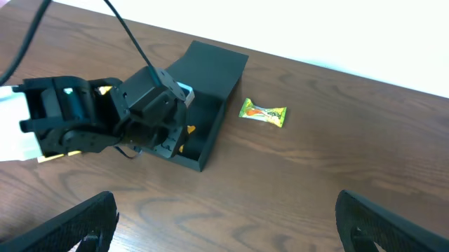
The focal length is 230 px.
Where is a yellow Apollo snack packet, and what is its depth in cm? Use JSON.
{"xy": [271, 115], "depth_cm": 62.7}
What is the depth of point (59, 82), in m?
0.243
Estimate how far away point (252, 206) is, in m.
0.541
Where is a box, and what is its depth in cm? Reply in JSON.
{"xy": [208, 69], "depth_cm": 69.4}
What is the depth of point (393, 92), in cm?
70.6
